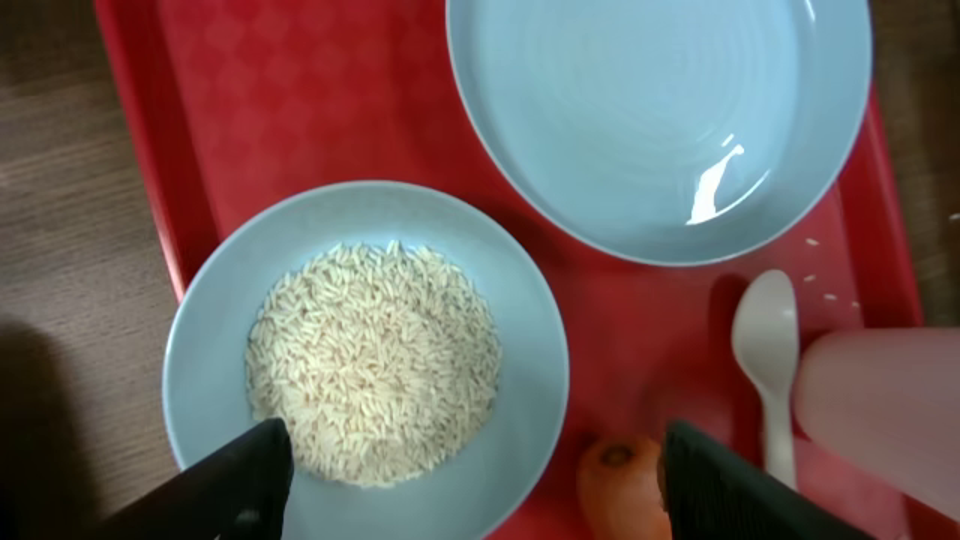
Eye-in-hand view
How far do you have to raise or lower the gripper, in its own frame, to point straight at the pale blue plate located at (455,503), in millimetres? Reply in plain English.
Move the gripper 70 millimetres down.
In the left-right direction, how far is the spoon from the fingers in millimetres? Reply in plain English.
I'd say 124 millimetres to the right.
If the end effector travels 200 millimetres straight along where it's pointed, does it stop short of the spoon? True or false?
false
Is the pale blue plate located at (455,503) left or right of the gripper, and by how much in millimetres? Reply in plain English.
Around 8 millimetres to the left.
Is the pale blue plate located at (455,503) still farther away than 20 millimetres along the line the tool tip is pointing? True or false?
true
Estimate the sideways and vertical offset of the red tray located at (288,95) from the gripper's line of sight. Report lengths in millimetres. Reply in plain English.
73 millimetres to the left and 51 millimetres up.
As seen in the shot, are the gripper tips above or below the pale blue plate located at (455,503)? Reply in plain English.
The gripper tips appear above the pale blue plate located at (455,503) in the shot.
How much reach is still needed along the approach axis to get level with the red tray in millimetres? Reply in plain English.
125 millimetres.
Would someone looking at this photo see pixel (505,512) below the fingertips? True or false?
True.
